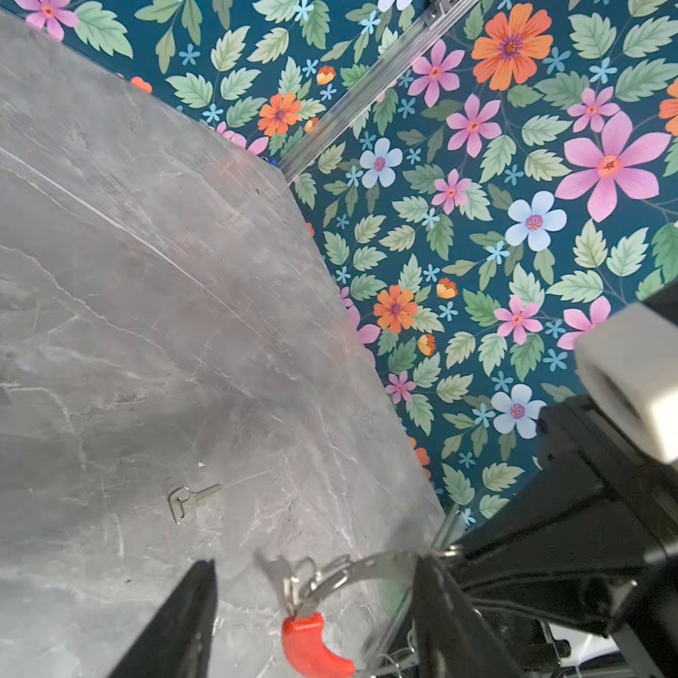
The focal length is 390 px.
Q: Of the statements the keys at (284, 580) is nearer or the red sleeve at (314, 646) is nearer, regarding closeness to the lens, which one is an error?
A) the red sleeve is nearer
B) the keys is nearer
A: B) the keys is nearer
Q: Sorting objects by depth in ascending order, with depth measured from the camera, which comes last, the red sleeve at (314, 646) or the keys at (284, 580)?
A) the red sleeve
B) the keys
A: B) the keys
